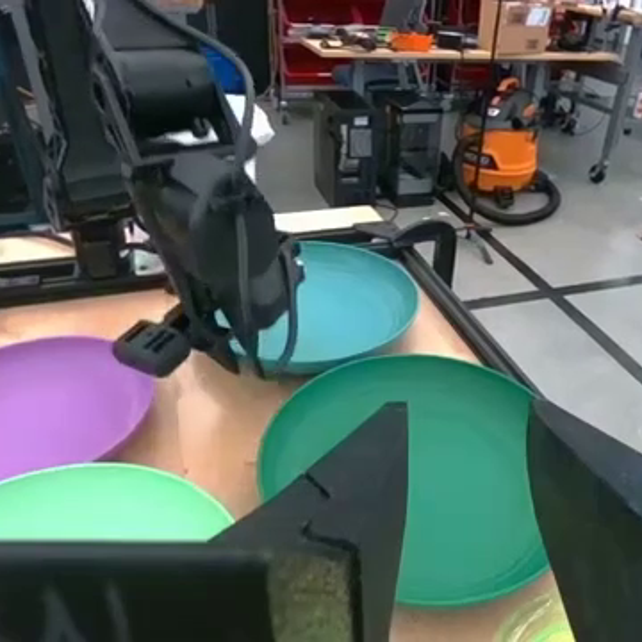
How far apart are the fingertips and the teal plate at column 471, row 537?
Answer:
32.3 cm
